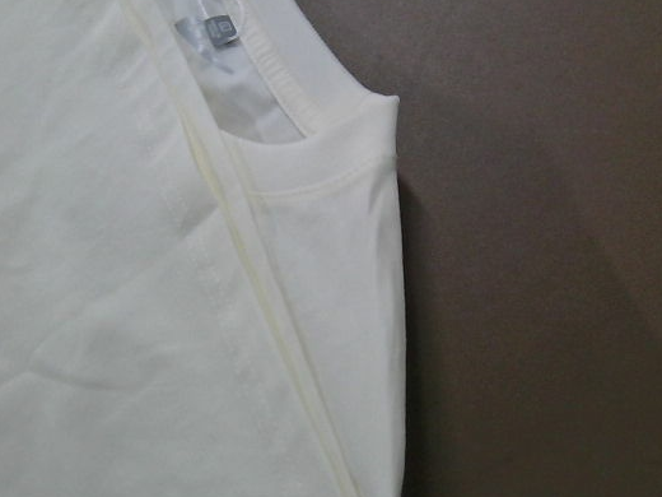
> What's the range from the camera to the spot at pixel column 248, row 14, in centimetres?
25.3cm
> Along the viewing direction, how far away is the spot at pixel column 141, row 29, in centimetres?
26.2cm
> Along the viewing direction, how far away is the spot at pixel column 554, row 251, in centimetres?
21.9cm
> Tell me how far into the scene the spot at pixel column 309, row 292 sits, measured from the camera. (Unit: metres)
0.218m
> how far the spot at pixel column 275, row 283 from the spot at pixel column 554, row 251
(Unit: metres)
0.106m
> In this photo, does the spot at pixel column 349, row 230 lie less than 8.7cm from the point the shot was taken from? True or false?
false
